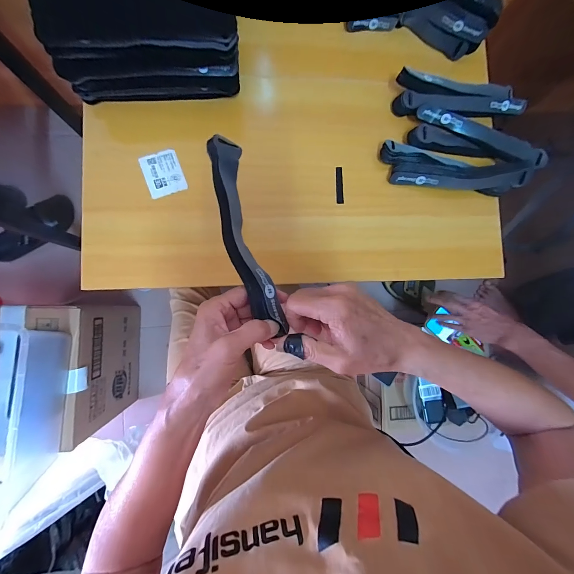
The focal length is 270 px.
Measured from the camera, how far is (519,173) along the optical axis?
0.39m

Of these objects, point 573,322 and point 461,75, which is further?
point 573,322

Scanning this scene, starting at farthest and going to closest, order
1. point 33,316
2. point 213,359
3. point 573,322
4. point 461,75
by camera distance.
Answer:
point 573,322
point 33,316
point 461,75
point 213,359

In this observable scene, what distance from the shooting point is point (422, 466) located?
0.27 metres

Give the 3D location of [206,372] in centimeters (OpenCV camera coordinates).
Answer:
(-6.2, 6.6, 21.2)

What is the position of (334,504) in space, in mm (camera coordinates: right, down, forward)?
(36, 166, 209)

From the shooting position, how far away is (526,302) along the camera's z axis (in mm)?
855

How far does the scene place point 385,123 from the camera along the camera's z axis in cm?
41.5

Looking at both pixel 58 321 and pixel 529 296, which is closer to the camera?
pixel 58 321

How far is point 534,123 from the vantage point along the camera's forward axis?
942mm

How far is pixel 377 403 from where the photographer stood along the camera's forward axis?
72.7 centimetres

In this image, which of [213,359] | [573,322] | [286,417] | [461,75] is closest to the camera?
[213,359]

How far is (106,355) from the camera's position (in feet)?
2.12

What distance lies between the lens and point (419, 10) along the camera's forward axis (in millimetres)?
397

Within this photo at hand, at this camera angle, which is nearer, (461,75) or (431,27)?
(431,27)

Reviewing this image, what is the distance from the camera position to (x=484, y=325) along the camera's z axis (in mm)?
606

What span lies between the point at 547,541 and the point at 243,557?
20.5 cm

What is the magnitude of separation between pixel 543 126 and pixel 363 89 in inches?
36.13

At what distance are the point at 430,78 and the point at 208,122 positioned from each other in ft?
1.14

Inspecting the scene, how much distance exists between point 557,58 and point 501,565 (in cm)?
130.4

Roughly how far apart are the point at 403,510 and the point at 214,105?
57.7 centimetres

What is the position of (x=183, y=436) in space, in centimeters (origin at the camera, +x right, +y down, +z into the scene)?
(-8.9, 12.8, 23.5)

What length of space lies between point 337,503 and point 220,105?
21.89 inches
